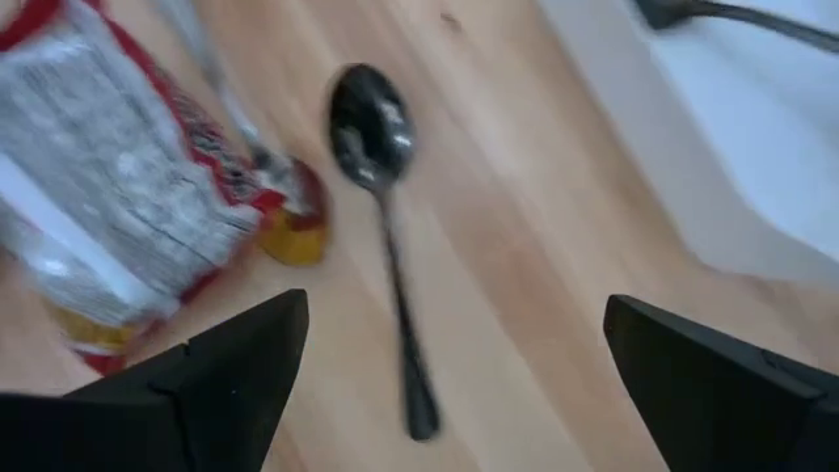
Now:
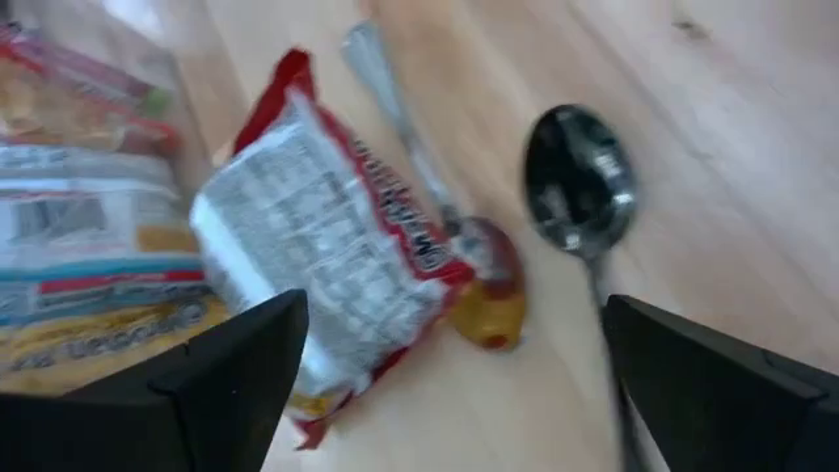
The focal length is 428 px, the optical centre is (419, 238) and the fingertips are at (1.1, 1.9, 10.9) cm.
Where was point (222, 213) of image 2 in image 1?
out of view
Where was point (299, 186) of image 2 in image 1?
[91, 105]
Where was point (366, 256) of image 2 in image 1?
[176, 182]
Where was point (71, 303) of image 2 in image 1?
out of view
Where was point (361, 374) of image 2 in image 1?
[170, 298]
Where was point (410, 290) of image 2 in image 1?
[224, 215]
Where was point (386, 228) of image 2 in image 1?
[196, 157]
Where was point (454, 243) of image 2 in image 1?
[263, 177]
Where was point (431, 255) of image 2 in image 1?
[243, 185]
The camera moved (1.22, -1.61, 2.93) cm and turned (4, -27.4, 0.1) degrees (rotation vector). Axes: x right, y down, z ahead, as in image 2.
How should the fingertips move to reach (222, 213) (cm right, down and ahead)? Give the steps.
In image 1: out of view, so can't triangulate
Estimated depth ≈ 16.3 cm
Right of the camera = (x - centre x) · depth / focal length = (222 - 419) · 16.3 / 428 = -7.5 cm
Down from the camera = (y - centre y) · depth / focal length = (213 - 238) · 16.3 / 428 = -1.0 cm
Offset = (right, down, depth) - fingertips = (-7.5, -1.0, 16.3) - (1.1, 1.9, 10.9) = (-8.6, -2.9, 5.4) cm
Between the fingers? no
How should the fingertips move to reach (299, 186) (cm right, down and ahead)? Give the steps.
In image 1: (91, 105)
Lens distortion: small
Without the rotation = (91, 105) rotated by (-4, 27.4, -0.1) degrees = (346, 160)
Parallax in x = 346 - 299 = 47 px
Pixels from centre = 346 - 419 = -73 px
Depth = (focal length · move right - pixels from centre · move ahead) / parallax = (428 · 1.22 - (-73) · 2.93) / 47 = (522.16 - (-213.89)) / 47 = 736.05 / 47 = 15.7 cm
Right of the camera = (x - centre x) · depth / focal length = (299 - 419) · 15.7 / 428 = -4.4 cm
Down from the camera = (y - centre y) · depth / focal length = (186 - 238) · 15.7 / 428 = -1.9 cm
Offset = (right, down, depth) - fingertips = (-4.4, -1.9, 15.7) - (1.1, 1.9, 10.9) = (-5.5, -3.8, 4.8) cm
Between the fingers? no
